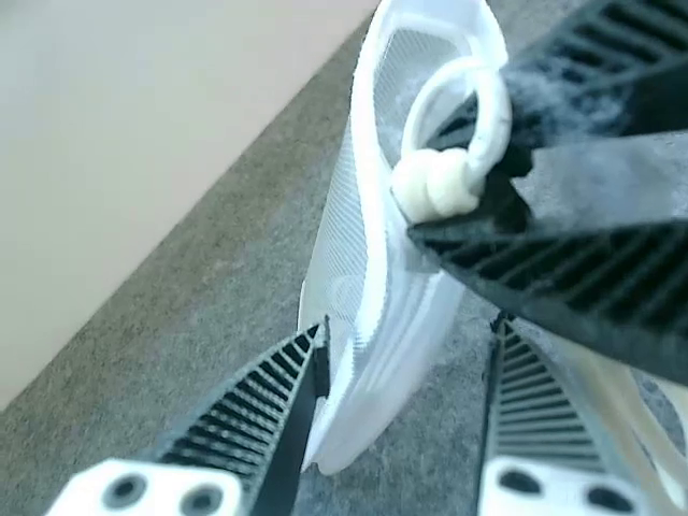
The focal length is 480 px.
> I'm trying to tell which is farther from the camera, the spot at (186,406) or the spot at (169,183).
The spot at (169,183).
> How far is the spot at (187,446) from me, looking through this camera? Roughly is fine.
84 millimetres.
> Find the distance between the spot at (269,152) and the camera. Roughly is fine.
462 millimetres.
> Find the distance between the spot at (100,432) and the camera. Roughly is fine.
368 millimetres.
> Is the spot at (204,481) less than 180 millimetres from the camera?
Yes.
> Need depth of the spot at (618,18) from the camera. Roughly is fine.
67 millimetres.
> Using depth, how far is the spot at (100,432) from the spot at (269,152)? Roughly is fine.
274 millimetres.
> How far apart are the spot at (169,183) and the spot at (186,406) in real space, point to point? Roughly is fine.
222 millimetres.
